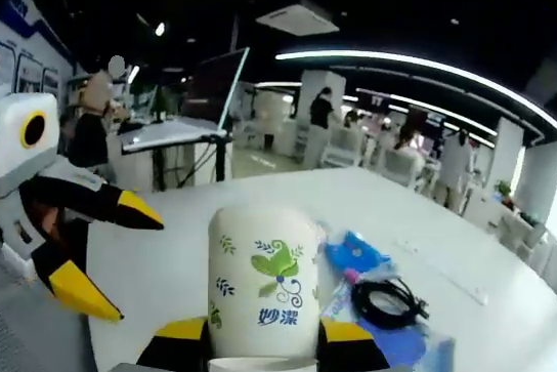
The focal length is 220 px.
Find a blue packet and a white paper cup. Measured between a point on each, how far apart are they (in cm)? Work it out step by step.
Blue packet: at (356, 253), depth ≈ 33.6 cm
White paper cup: at (264, 274), depth ≈ 9.0 cm
Gap across the image ≈ 16.6 cm
Depth gap = 33.6 - 9.0 = 24.6 cm
Distance = sqrt(gap across the image^2 + depth gap^2) = sqrt(16.6^2 + 24.6^2) = 29.7 cm
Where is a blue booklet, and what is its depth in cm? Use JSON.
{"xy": [406, 342], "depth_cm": 19.3}
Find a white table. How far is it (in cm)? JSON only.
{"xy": [177, 230], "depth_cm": 38.8}
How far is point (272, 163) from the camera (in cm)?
370.2
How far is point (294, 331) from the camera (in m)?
0.08
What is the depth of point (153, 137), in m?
0.46
